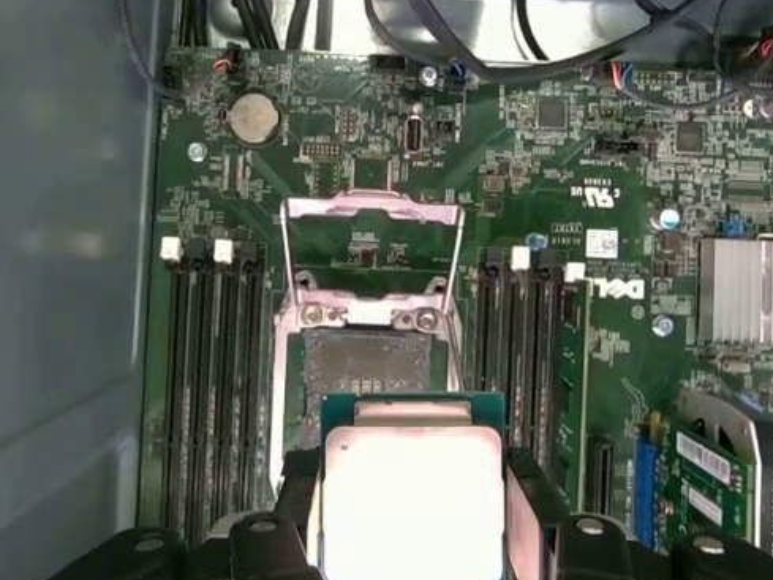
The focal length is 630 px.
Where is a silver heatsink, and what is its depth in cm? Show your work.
Location: (761, 286)
Edges: (759, 345), (762, 239)
Span in the image = √((762 - 759)² + (345 - 239)²) = 106 px
Actual span ≈ 4.2 cm
Depth = focal length × actual span / span in the image = 630 × 4.2 / 106 = 25.0 cm
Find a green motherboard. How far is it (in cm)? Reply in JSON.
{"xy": [612, 212], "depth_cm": 25.9}
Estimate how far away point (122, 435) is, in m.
0.243
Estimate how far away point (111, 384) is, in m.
0.229
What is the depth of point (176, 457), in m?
0.251
